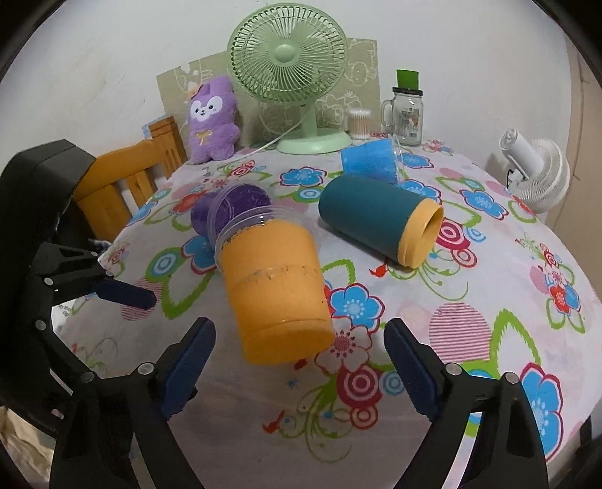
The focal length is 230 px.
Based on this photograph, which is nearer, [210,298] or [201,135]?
[210,298]

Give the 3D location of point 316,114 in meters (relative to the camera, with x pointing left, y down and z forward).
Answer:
(-0.047, -0.381, 0.535)

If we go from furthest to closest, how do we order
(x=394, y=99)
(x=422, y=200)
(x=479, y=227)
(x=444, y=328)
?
1. (x=394, y=99)
2. (x=479, y=227)
3. (x=422, y=200)
4. (x=444, y=328)

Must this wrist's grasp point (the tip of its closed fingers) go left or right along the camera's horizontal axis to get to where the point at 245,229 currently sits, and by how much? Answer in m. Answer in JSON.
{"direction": "left", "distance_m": 0.033}

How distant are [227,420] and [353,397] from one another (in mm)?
79

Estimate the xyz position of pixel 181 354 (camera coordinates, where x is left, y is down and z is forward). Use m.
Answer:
(0.046, 0.038, 0.078)

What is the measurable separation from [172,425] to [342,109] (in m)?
0.688

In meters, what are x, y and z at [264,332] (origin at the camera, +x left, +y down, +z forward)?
(0.016, 0.036, 0.105)

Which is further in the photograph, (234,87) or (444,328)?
(234,87)

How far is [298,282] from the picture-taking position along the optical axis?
0.120 m

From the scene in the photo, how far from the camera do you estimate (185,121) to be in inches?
20.29

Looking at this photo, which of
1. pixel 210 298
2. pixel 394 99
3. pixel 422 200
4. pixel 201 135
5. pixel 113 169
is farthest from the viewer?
pixel 113 169

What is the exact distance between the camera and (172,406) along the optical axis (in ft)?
0.206

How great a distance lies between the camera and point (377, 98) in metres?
0.495

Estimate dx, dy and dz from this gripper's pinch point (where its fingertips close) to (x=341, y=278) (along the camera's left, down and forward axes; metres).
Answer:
(-0.034, -0.019, 0.061)

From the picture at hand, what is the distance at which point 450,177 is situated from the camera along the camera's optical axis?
0.321 m

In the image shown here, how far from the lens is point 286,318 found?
0.107 metres

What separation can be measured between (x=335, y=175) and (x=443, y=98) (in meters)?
0.525

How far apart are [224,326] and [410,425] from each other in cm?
15.0

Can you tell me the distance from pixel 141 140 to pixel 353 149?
2.134 feet

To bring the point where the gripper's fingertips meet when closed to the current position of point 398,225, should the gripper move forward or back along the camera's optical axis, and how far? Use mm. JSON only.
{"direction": "forward", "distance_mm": 33}

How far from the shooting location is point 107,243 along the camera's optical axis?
0.697m

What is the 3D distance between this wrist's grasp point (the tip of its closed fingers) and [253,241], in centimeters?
5.3

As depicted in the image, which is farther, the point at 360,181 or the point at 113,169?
the point at 113,169

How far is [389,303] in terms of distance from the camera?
0.167 meters

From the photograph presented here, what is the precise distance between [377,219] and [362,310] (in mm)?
73

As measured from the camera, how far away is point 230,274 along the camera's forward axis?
5.14 inches
